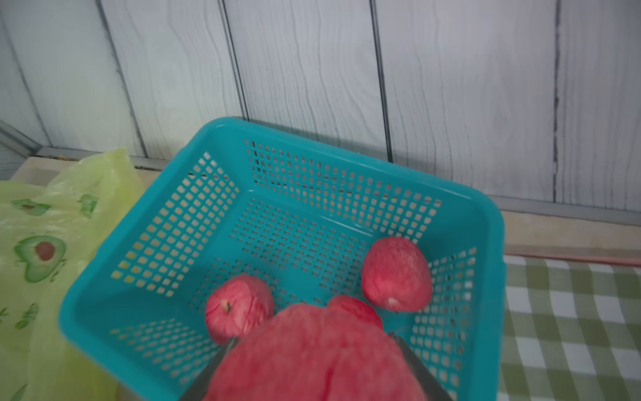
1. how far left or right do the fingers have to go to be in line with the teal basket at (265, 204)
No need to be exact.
Left by 8 cm
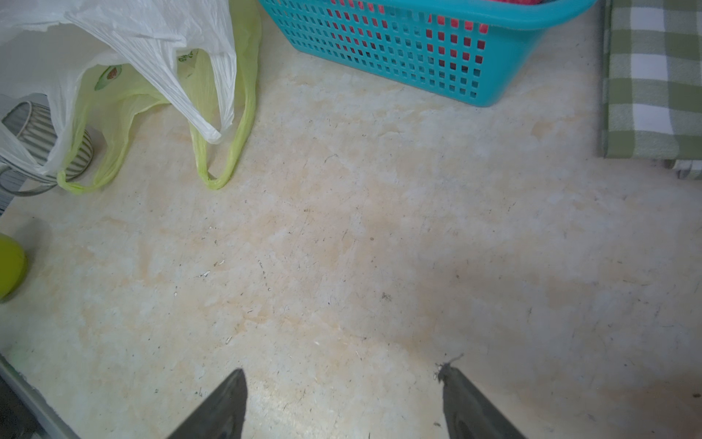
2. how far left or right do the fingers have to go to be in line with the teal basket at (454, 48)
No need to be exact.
Right by 8 cm
